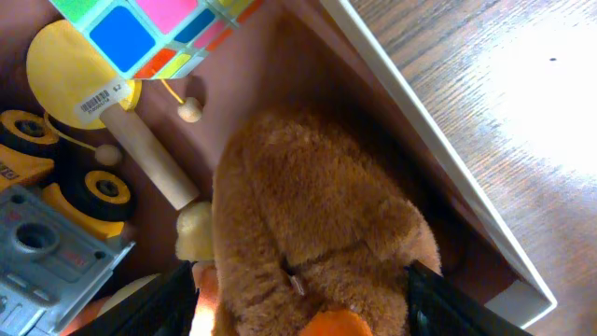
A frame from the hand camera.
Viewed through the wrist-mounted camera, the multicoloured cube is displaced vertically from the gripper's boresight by 3 inches up.
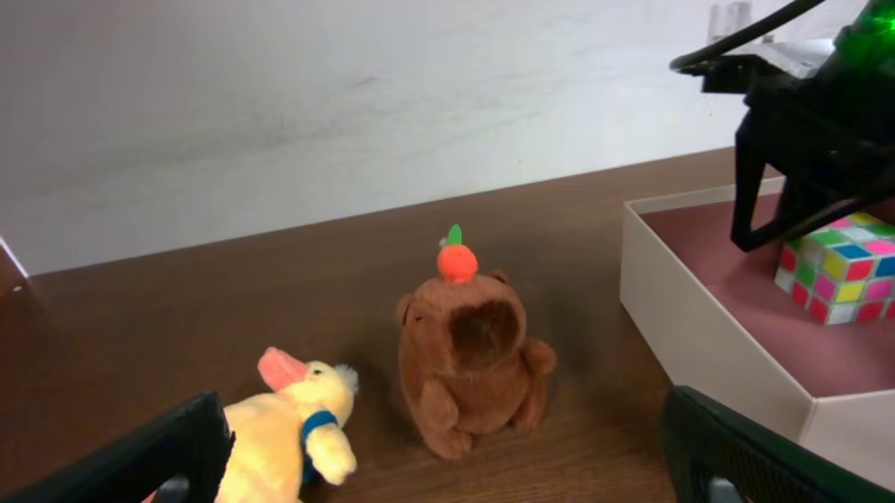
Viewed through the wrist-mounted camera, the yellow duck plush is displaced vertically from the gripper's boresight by 5 inches down.
